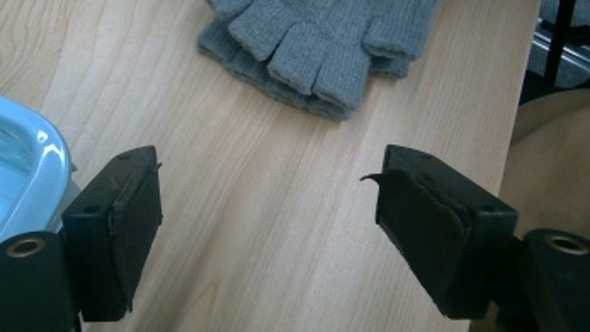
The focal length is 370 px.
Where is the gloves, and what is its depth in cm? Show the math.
Pixel: (318, 26)
Endpoints: (198, 46), (424, 46)
Size in pixels = 424 - 198 = 226 px
Physical size ~ 12.6 cm
Distance from the camera = focal length * physical size / size in pixels = 370 * 12.6 / 226 = 20.6 cm
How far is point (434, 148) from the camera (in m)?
0.209
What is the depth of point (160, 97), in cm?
19.5
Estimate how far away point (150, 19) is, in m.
0.208
